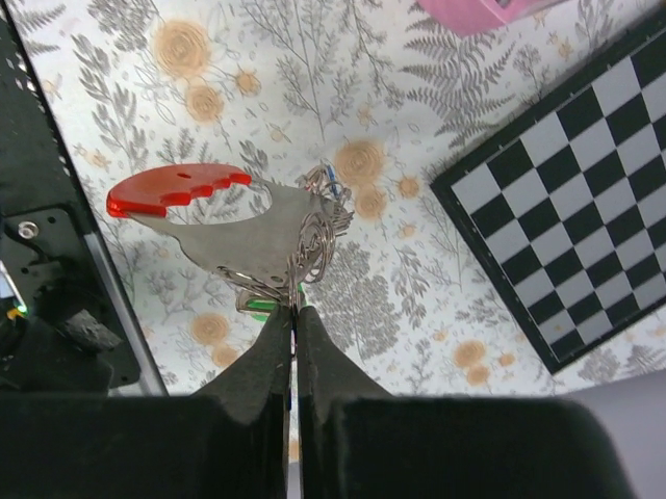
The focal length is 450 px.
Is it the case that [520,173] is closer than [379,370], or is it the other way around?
[520,173]

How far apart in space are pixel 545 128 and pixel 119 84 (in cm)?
35.9

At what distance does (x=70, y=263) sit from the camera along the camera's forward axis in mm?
379

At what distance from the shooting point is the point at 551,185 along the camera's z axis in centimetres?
43.7

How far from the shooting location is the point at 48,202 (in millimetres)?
357

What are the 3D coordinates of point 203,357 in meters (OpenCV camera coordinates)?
(-0.137, 0.114, 0.464)

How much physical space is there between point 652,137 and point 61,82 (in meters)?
0.513

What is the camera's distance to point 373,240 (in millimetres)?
446

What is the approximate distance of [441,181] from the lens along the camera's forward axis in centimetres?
41.2

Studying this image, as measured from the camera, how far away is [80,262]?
381 millimetres

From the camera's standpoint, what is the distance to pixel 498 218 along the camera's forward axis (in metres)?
0.441

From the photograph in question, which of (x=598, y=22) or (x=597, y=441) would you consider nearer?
(x=597, y=441)

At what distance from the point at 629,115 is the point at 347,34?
10.47 inches

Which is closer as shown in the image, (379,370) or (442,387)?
(379,370)

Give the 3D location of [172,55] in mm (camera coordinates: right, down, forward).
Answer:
(-123, -148, 333)

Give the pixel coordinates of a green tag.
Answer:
[263,305]

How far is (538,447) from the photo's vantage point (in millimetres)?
32

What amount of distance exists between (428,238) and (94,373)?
1.055 ft
